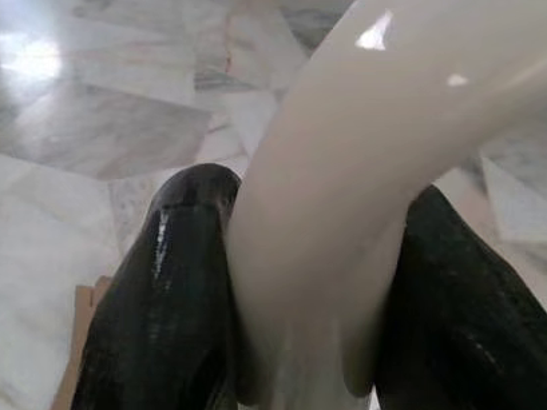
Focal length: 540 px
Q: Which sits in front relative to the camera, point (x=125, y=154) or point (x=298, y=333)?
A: point (x=298, y=333)
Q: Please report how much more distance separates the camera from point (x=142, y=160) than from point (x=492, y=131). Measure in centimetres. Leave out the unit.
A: 105.8
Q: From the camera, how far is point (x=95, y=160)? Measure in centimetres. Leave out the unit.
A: 113.4
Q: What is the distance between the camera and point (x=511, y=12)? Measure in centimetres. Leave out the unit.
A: 7.9
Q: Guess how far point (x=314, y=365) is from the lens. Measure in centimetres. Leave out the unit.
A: 7.1
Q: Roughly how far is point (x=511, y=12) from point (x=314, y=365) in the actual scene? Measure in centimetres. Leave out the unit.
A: 5.6
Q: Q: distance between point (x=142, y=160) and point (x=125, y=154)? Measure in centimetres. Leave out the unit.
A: 4.4
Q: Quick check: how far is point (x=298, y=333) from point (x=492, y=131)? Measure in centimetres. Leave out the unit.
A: 4.8
